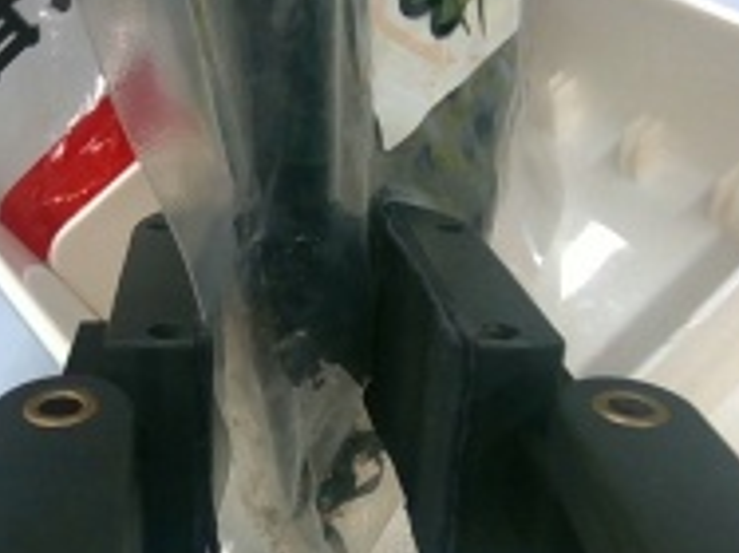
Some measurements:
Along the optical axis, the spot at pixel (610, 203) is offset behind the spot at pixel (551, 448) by 0.144m.
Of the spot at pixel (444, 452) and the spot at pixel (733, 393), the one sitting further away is the spot at pixel (733, 393).
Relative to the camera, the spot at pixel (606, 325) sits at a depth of 0.206m.
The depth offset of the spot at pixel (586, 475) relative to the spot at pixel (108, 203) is -0.116m.
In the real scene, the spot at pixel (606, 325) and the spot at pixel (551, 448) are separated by 0.133m, point to point.
